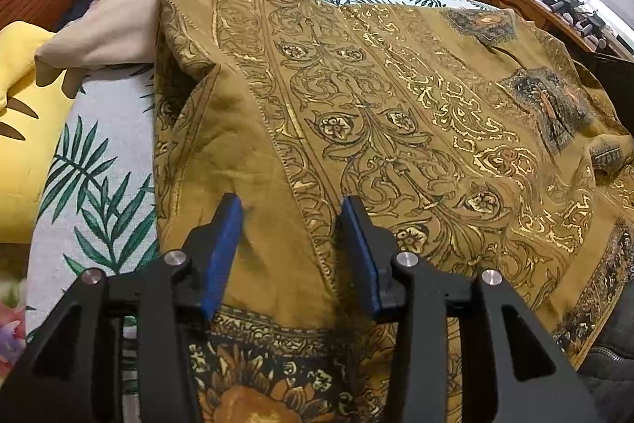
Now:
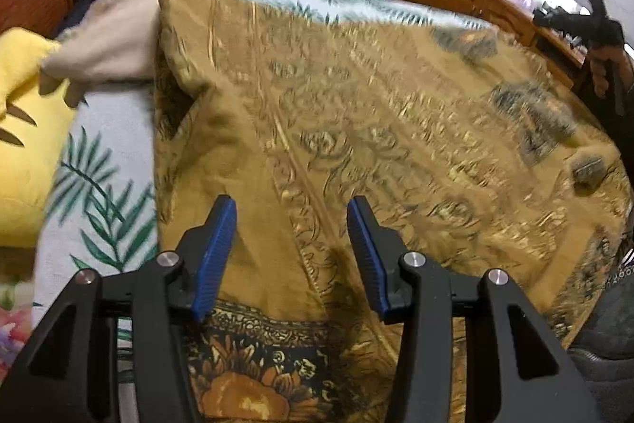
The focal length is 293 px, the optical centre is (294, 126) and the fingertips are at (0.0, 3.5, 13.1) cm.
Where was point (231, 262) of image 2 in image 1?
[238, 265]
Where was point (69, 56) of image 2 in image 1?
[66, 42]
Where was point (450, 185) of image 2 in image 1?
[476, 174]
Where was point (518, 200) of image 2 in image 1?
[543, 190]
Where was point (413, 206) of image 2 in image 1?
[439, 197]
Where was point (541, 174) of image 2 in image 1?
[562, 163]
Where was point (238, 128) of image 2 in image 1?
[245, 113]
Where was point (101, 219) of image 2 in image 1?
[96, 215]
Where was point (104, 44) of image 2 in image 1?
[103, 27]
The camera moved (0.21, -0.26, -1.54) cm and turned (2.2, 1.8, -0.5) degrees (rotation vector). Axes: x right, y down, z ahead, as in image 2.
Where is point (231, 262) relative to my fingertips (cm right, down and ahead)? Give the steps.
Match in image 1: (238, 265)
Lens distortion: too large to triangulate
Depth ≈ 11.6 cm
Right of the camera ≈ -2.7 cm
Down from the camera ≈ 5.9 cm
From the fingertips = (right, down, depth) − fingertips = (-2.7, 5.9, 11.6) − (0.0, 3.5, 13.1) = (-2.7, 2.4, -1.5) cm
Between the fingers? no
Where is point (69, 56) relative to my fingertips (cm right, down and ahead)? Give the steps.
Match in image 1: (66, 42)
Lens distortion: too large to triangulate
Depth ≈ 17.0 cm
Right of the camera ≈ -17.2 cm
Down from the camera ≈ -5.4 cm
From the fingertips = (right, down, depth) − fingertips = (-17.2, -5.4, 17.0) − (0.0, 3.5, 13.1) = (-17.2, -8.9, 3.9) cm
Between the fingers? no
